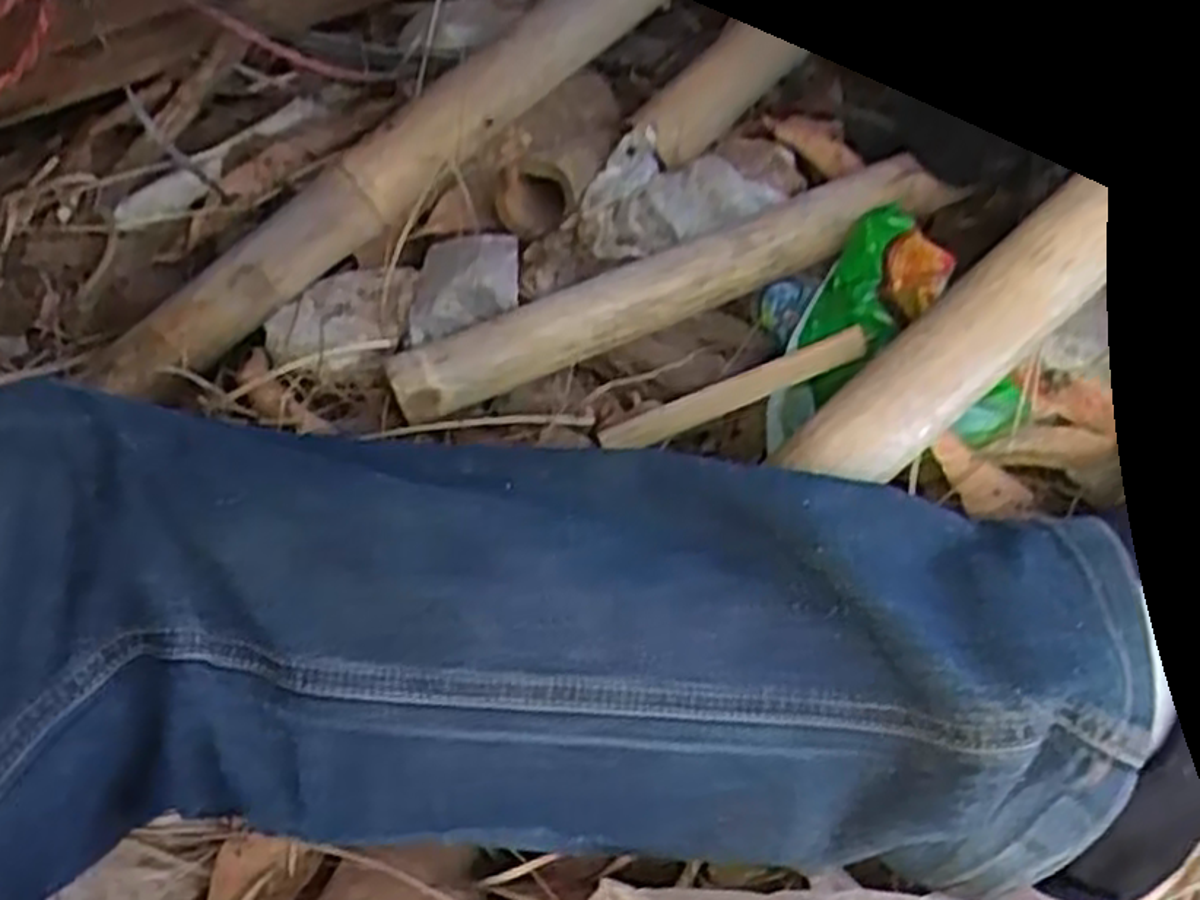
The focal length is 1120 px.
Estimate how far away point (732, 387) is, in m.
0.587
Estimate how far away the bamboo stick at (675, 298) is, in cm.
61.2
